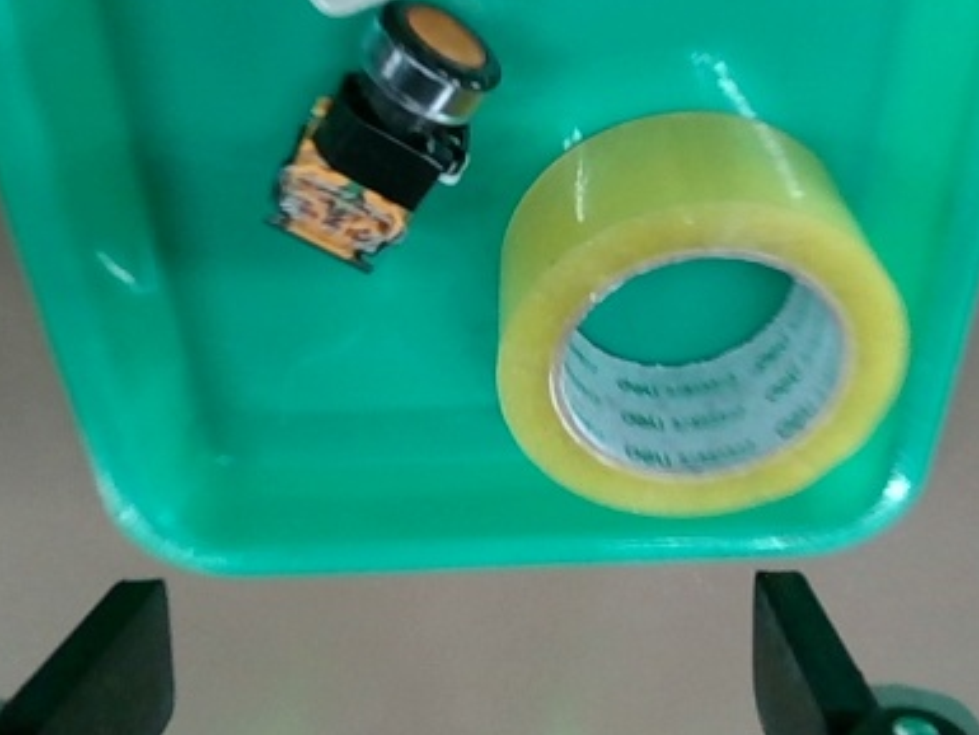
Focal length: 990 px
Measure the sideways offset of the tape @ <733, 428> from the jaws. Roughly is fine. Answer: Right by 7 centimeters.
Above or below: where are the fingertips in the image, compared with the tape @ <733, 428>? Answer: Below.
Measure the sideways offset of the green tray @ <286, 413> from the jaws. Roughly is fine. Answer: Left by 7 centimeters.
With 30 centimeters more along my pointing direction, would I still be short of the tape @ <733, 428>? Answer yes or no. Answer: No.
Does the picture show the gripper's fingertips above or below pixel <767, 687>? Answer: Above.
